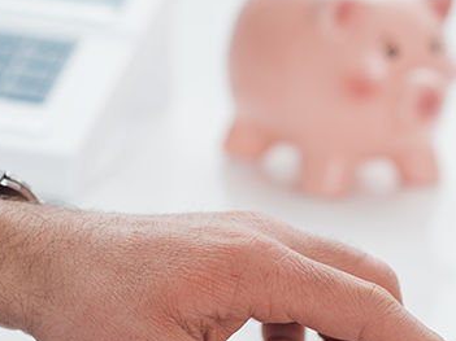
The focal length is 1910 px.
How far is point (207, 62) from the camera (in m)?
1.091
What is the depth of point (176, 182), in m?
0.919
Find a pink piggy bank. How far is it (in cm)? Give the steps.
Pixel: (341, 71)
Edge pixels: (231, 58), (447, 87)
Size in pixels = √((447 - 231)² + (87 - 58)²) = 218 px
True size ≈ 10.3 cm
Distance from the camera = focal length × true size / size in pixels = 1910 × 10.3 / 218 = 90.2 cm
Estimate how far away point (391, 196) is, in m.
0.950
